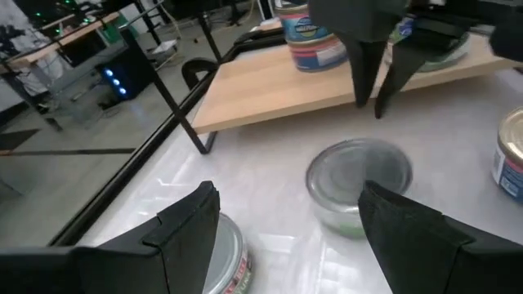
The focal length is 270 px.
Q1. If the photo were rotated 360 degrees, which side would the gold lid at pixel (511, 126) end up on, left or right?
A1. right

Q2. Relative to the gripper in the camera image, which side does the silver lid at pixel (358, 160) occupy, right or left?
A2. right

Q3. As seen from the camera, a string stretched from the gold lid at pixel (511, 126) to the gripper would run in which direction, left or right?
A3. left

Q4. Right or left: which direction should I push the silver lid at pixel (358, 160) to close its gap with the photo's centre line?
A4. left

